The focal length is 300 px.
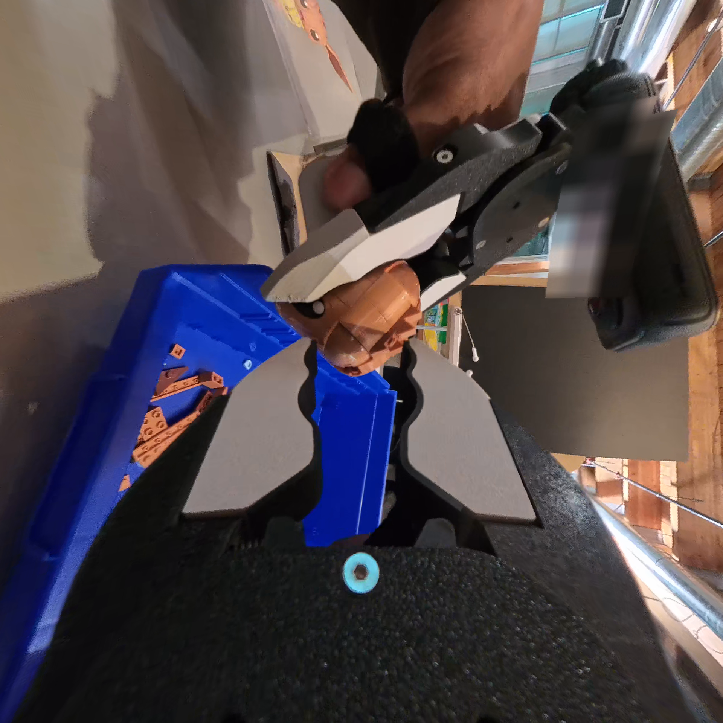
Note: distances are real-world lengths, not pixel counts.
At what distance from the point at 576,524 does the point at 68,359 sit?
0.751 feet

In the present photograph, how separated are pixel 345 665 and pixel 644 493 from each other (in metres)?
6.13

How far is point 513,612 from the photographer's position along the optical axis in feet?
0.15

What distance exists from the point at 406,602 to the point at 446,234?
0.18m

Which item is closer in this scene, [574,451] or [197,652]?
[197,652]

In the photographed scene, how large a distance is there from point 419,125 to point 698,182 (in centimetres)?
576.4

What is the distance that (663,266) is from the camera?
0.11m

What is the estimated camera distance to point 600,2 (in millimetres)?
4701

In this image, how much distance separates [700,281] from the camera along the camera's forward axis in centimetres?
10.5

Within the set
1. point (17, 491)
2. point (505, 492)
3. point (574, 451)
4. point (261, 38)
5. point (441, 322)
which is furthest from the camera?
point (441, 322)

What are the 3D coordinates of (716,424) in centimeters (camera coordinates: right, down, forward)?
(386.1, 69.0, 329.7)

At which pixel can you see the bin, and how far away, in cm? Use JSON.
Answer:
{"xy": [234, 305], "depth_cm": 19.3}

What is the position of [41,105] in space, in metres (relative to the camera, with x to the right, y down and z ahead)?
(-0.158, -0.127, 0.150)

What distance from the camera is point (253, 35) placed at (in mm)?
277

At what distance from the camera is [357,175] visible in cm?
12.3

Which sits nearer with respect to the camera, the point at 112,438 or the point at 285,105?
the point at 112,438

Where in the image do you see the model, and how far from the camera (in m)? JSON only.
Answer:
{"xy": [363, 324], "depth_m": 0.138}

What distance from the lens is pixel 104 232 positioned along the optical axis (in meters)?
0.18

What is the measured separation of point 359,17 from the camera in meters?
0.15
